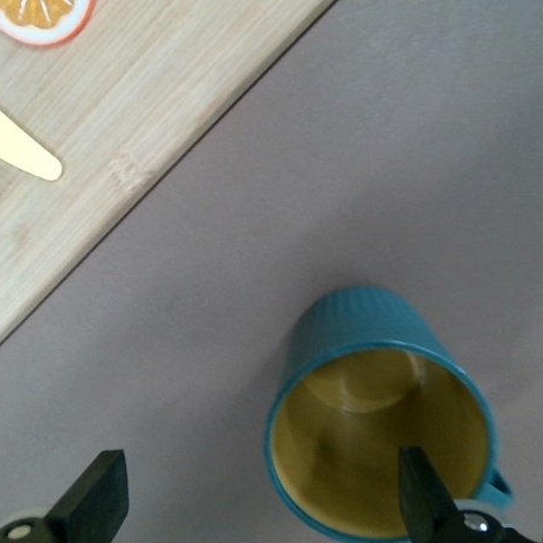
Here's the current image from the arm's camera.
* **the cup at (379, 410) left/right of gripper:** right
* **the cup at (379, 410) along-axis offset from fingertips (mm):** 79
